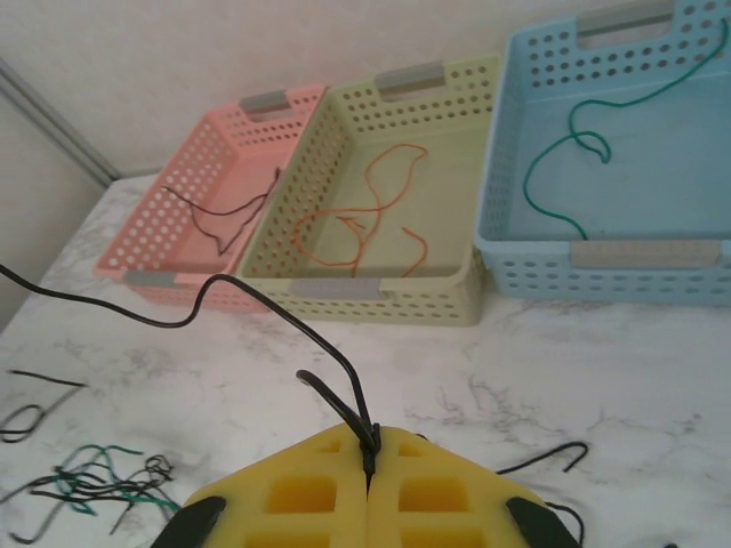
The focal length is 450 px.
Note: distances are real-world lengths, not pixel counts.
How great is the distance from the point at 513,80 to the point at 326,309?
29.5 cm

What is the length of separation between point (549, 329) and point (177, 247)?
46.6 cm

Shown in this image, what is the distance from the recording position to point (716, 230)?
0.344 m

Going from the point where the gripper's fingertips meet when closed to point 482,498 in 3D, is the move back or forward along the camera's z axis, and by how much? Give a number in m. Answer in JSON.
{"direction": "back", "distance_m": 0.029}

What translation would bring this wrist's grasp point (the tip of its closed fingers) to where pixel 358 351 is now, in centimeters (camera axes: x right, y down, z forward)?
(-0.7, 3.1, 31.4)

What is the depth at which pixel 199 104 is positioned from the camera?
2.181 ft

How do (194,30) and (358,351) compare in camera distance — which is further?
(194,30)

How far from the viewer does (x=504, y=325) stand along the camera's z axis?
0.369m

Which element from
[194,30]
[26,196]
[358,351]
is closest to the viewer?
[358,351]

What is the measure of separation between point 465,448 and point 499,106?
0.947ft

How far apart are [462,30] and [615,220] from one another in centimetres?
26.7

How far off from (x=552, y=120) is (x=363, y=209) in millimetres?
222

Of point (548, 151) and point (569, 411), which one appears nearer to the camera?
point (569, 411)

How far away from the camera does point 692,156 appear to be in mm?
390

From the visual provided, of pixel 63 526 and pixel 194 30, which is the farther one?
pixel 194 30

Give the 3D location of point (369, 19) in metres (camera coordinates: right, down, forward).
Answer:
(0.004, -0.287, 0.498)

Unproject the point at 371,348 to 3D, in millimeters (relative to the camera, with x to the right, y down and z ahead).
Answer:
(5, 64, 403)

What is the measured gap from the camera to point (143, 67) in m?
0.632

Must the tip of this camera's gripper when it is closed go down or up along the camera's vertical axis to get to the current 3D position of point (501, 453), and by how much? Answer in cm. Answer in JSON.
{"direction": "down", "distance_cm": 8.8}

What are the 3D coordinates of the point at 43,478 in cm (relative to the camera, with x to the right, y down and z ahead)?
(-33.0, 20.7, 45.9)

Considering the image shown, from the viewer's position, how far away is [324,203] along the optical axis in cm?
52.4

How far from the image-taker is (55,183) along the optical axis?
2.596ft

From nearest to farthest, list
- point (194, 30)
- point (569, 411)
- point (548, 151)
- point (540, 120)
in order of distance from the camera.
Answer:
1. point (569, 411)
2. point (548, 151)
3. point (540, 120)
4. point (194, 30)

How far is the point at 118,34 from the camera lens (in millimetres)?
593

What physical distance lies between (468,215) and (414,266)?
77mm

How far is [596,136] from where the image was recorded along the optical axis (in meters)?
0.440

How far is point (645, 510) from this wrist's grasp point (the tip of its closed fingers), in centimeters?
26.1
